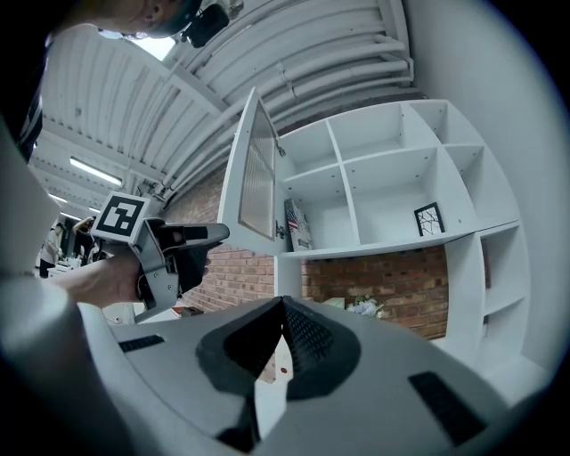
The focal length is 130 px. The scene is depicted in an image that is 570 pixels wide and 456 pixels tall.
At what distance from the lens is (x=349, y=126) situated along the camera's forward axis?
1.827 ft

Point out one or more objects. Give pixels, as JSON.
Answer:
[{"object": "door", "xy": [249, 175]}]

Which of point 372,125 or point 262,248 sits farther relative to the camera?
point 372,125

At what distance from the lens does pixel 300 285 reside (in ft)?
2.052

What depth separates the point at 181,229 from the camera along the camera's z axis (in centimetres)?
15.3

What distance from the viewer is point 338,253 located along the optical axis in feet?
1.336

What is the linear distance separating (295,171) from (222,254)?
2.908 ft

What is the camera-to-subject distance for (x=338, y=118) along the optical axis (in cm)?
52.4

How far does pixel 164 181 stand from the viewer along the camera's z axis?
169.2 cm

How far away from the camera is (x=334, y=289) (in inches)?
24.42

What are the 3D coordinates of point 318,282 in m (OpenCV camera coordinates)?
(0.176, 0.284, 0.670)

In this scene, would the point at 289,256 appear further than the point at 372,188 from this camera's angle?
No

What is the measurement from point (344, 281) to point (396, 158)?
586 mm

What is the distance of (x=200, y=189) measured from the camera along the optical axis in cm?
171.1

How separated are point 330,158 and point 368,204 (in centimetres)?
36.7

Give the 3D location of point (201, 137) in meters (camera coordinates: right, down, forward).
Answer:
(-0.897, -0.986, 1.149)

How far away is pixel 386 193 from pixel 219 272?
4.204ft

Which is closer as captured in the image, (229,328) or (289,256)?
(229,328)
